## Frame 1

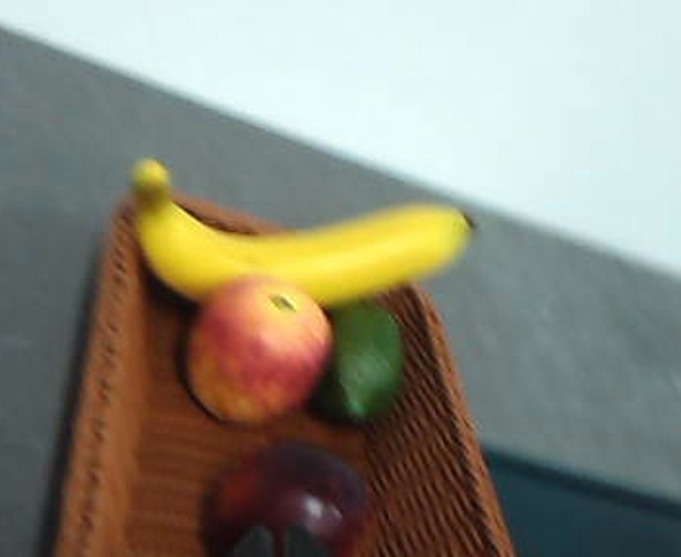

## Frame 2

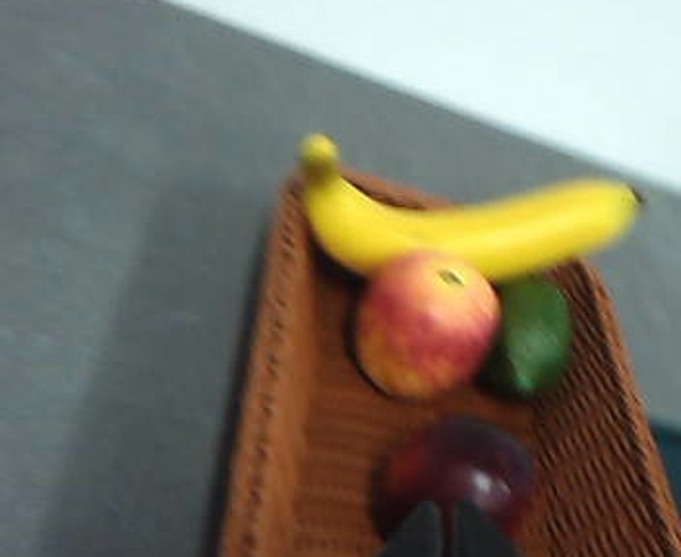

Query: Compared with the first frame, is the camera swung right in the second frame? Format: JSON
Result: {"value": "no"}
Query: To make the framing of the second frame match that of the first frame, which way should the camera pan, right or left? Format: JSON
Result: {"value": "right"}
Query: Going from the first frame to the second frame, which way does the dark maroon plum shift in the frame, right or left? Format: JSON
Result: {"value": "right"}
